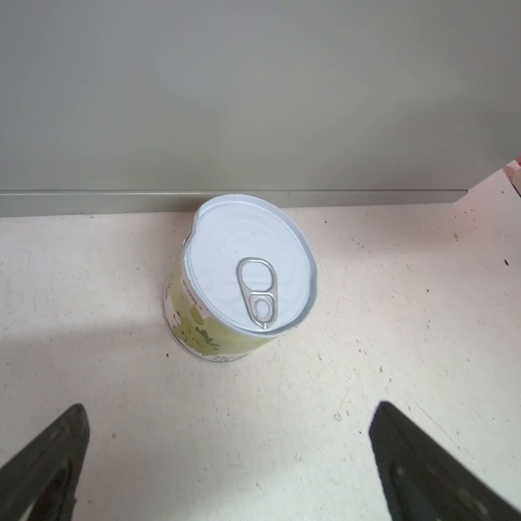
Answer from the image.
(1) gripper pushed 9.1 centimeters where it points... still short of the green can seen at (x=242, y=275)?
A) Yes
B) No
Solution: B
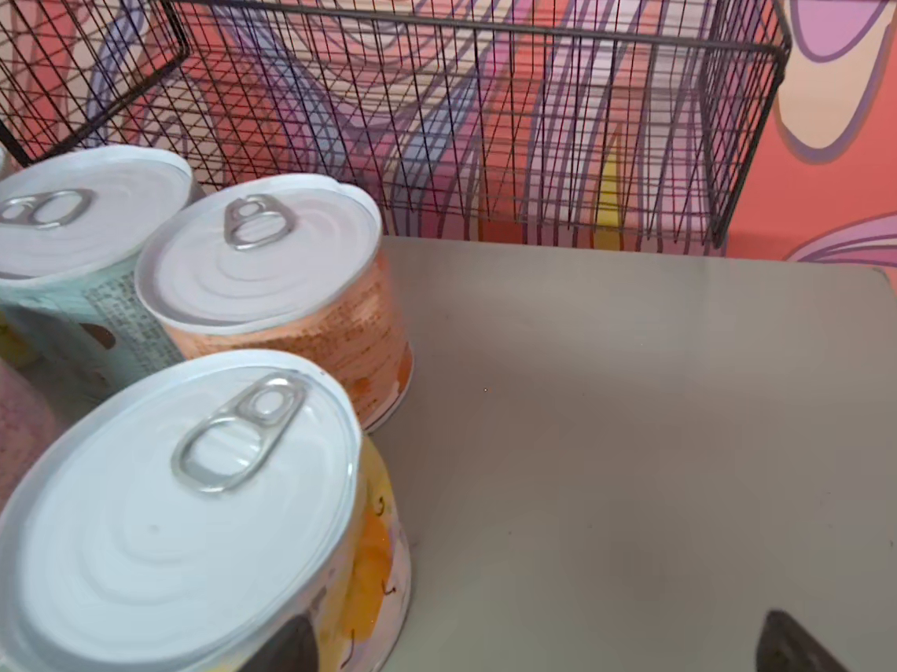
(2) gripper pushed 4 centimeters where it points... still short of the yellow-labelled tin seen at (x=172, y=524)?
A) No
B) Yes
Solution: A
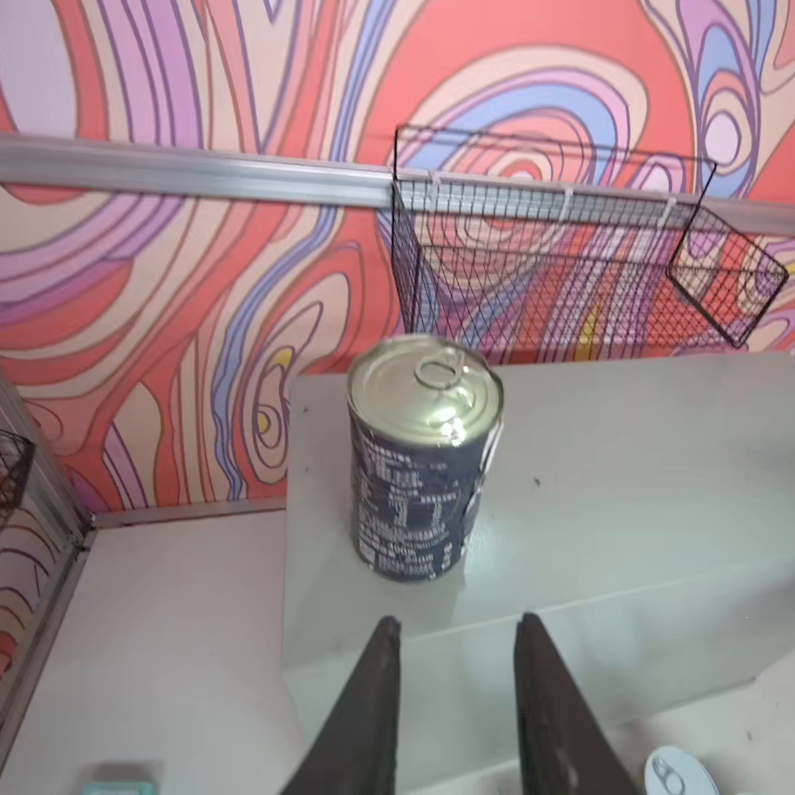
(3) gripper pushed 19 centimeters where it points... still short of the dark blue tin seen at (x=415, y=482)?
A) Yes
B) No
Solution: B
